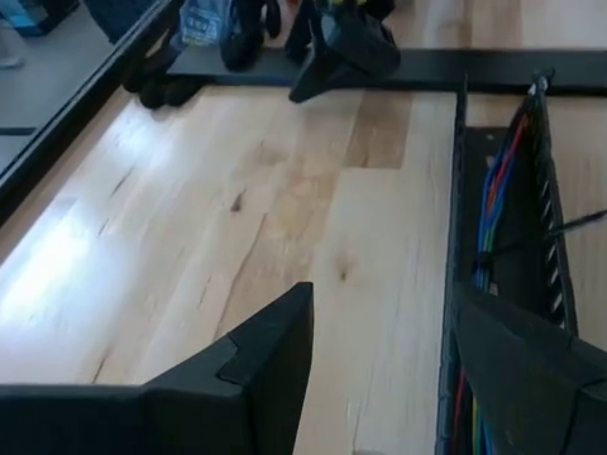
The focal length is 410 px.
Tell me which of the surface at [406, 405] and the surface at [409, 212] is more distant from the lens.
The surface at [409, 212]

does the surface at [66, 76] sit closer to the lens than the surface at [373, 46] does
No

Does the gap between the lens and the surface at [507, 266] exceed 10 centimeters?
Yes

Tell me the distance from the viewpoint to the surface at [295, 230]. A rough figure will do.
29 centimeters

Estimate the true distance between the surface at [406, 405] and the surface at [295, 230]. A rough figure will do.
14 centimeters

How far apart are the surface at [373, 46] and the surface at [67, 388] in real space, point to point? A rough figure will do.
28 centimeters

Distance of the surface at [67, 388] from the lens? A rough figure will do.
4 centimeters

